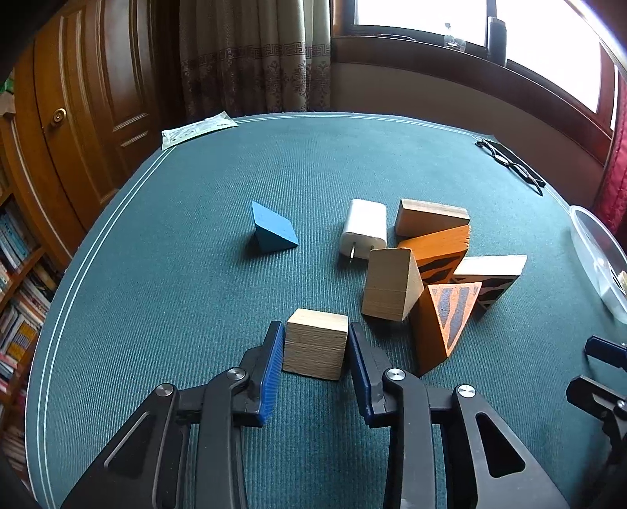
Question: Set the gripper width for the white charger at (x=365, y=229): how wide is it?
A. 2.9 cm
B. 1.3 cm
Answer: A. 2.9 cm

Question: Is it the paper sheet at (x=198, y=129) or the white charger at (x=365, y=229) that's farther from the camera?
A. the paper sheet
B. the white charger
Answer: A. the paper sheet

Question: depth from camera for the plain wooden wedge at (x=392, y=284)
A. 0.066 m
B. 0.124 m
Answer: B. 0.124 m

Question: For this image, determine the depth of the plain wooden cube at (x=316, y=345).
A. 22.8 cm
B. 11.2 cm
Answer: B. 11.2 cm

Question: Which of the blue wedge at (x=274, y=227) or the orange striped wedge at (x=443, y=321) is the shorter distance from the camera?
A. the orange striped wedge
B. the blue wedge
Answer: A. the orange striped wedge

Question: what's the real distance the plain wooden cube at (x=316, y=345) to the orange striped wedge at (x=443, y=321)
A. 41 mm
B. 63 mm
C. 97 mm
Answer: B. 63 mm

